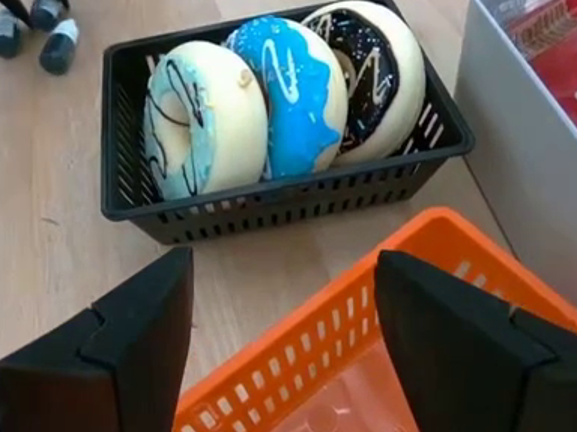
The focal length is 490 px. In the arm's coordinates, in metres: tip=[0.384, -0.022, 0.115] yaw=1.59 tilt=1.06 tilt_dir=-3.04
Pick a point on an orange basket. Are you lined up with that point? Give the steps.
Orange basket: at (304, 392)
Spot straight below the gripper: (301, 384)
Gap right in the image ≈ 0.001 m
Gap up in the image ≈ 0.001 m
Image right, in the arm's axes = (cos(yaw), sin(yaw)) = (cos(1.59), sin(1.59)) = (-0.019, 1.000)
Image up, in the arm's axes = (-sin(yaw), cos(yaw)) = (-1.000, -0.019)
Move = gap right · image right + gap up · image up = 0.001 · (-0.019, 1.000) + 0.001 · (-1.000, -0.019) = (-0.001, 0.001) m
New position = tip + move = (0.384, -0.022) + (-0.001, 0.001) = (0.383, -0.021) m
Length of the move = √((-0.001)² + 0.001²) = 0.001 m
Lined up (within 0.02 m)? 0.001 < 0.02, so yes
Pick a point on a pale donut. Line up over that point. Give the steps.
Pale donut: at (205, 114)
Spot straight below the gripper: (301, 384)
Gap right in the image ≈ -0.028 m
Gap up in the image ≈ 0.090 m
Image right, in the arm's axes = (cos(yaw), sin(yaw)) = (cos(1.59), sin(1.59)) = (-0.019, 1.000)
Image up, in the arm's axes = (-sin(yaw), cos(yaw)) = (-1.000, -0.019)
Move = gap right · image right + gap up · image up = -0.028 · (-0.019, 1.000) + 0.090 · (-1.000, -0.019) = (-0.089, -0.030) m
New position = tip + move = (0.384, -0.022) + (-0.089, -0.030) = (0.295, -0.052) m
Length of the move = √((-0.089)² + (-0.030)²) = 0.094 m
Already lined up (within 0.02 m)? 0.094 ≥ 0.02, so no
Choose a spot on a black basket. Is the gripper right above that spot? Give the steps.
Black basket: at (274, 203)
Spot straight below the gripper: (301, 384)
Gap right in the image ≈ -0.006 m
Gap up in the image ≈ 0.071 m
Image right, in the arm's axes = (cos(yaw), sin(yaw)) = (cos(1.59), sin(1.59)) = (-0.019, 1.000)
Image up, in the arm's axes = (-sin(yaw), cos(yaw)) = (-1.000, -0.019)
Move = gap right · image right + gap up · image up = -0.006 · (-0.019, 1.000) + 0.071 · (-1.000, -0.019) = (-0.071, -0.007) m
New position = tip + move = (0.384, -0.022) + (-0.071, -0.007) = (0.313, -0.029) m
Length of the move = √((-0.071)² + (-0.007)²) = 0.071 m
Lined up (within 0.02 m)? 0.071 ≥ 0.02, so no
